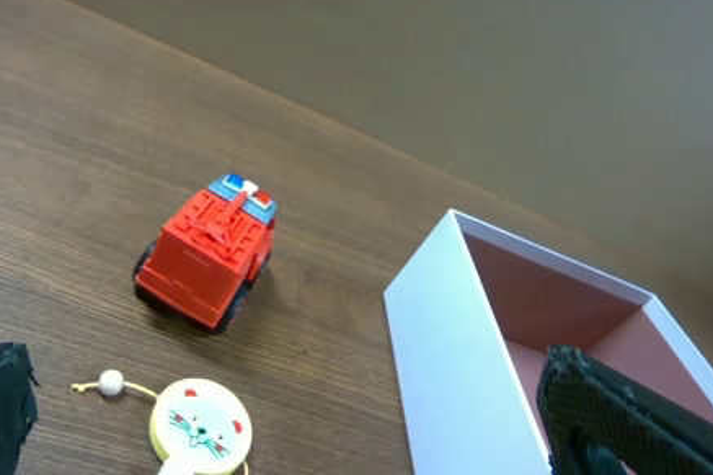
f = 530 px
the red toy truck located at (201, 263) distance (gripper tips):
180 millimetres
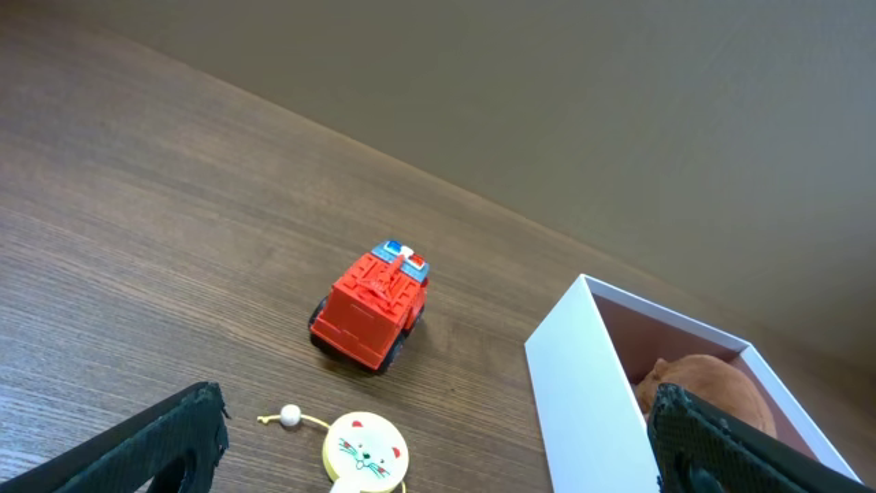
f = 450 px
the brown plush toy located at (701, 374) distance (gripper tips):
334 millimetres
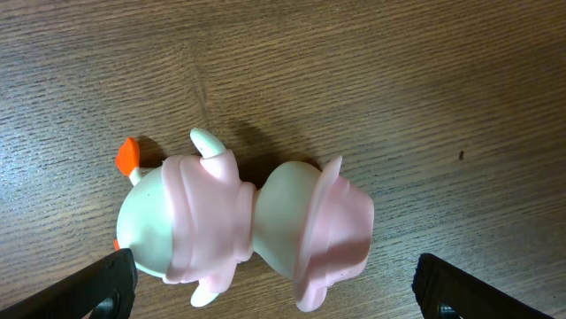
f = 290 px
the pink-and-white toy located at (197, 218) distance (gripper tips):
36 millimetres
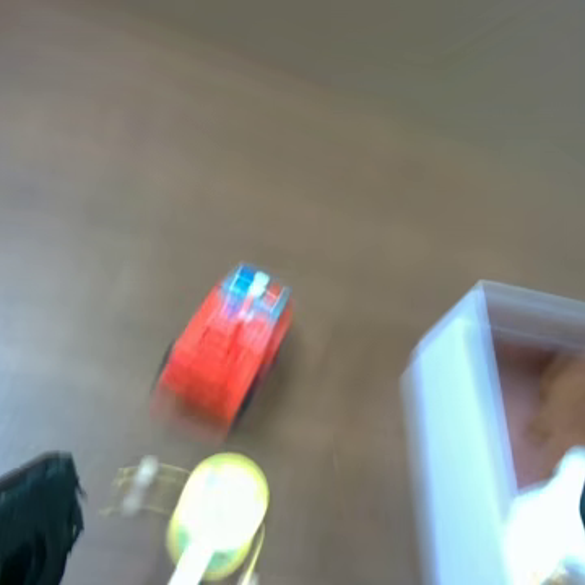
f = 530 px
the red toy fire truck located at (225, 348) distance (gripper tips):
210 millimetres
